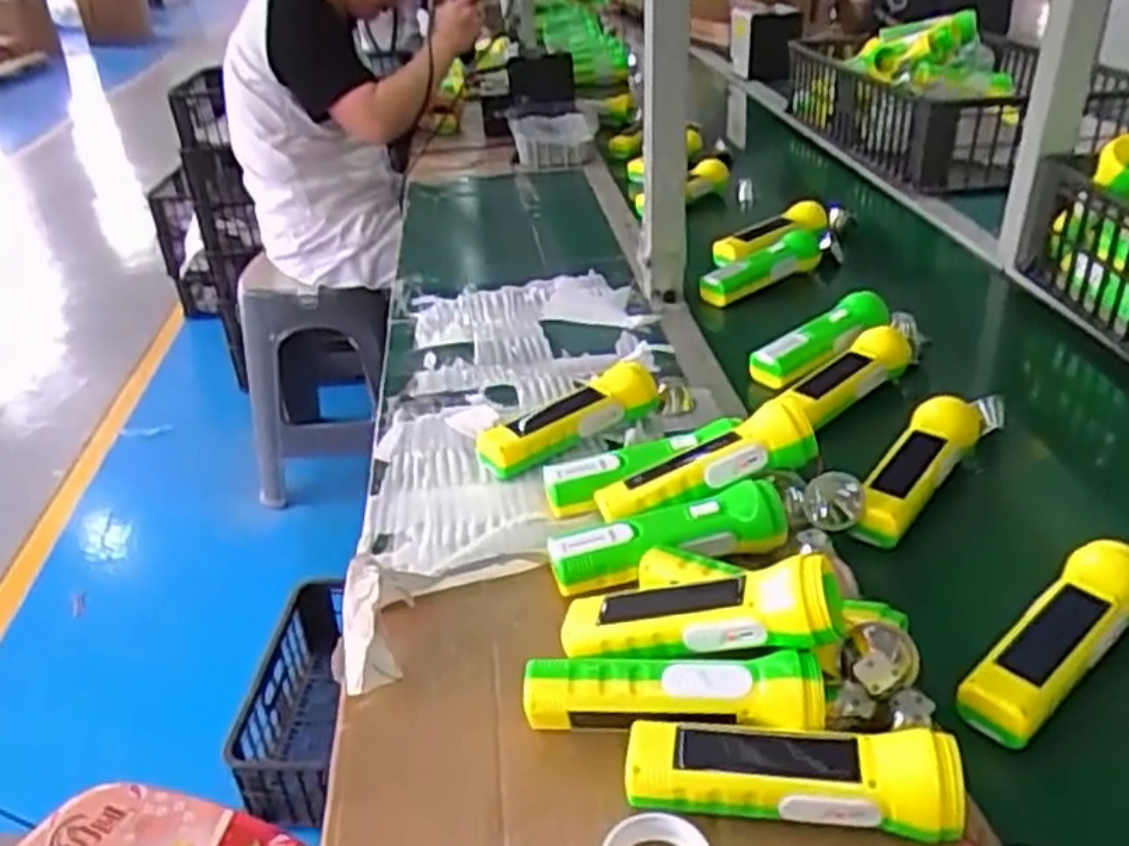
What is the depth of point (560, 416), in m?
0.765
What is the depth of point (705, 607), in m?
0.530
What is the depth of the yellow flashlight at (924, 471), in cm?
71.9
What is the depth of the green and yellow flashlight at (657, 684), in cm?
52.2
